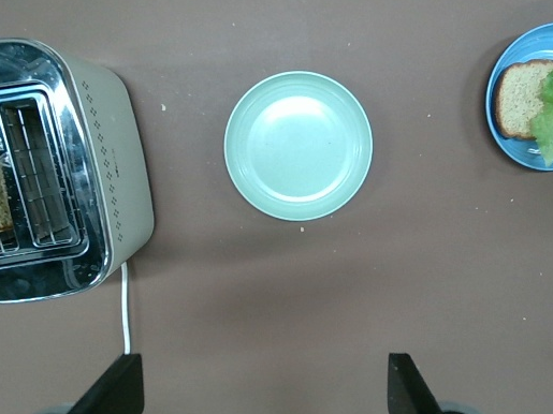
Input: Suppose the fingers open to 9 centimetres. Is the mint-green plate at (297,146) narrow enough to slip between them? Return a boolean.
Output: False
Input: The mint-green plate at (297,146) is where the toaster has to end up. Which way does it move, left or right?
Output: Right.
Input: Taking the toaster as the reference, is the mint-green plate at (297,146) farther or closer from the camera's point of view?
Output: Farther.
